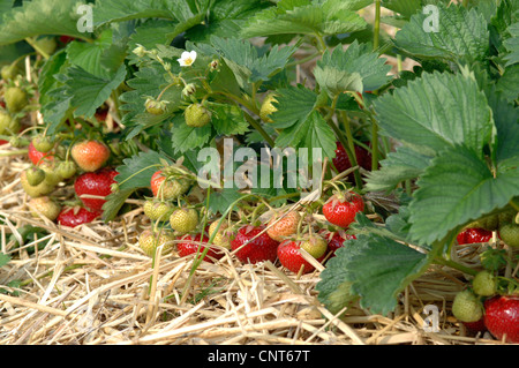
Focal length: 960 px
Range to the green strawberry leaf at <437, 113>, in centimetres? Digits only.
60.0

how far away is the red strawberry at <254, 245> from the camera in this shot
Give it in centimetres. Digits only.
71.2

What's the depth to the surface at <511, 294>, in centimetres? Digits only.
60.4

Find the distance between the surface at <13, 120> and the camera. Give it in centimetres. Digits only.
91.0

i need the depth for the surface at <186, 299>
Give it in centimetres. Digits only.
69.3

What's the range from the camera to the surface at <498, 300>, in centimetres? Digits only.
60.5

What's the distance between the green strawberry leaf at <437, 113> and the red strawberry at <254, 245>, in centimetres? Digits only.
18.4

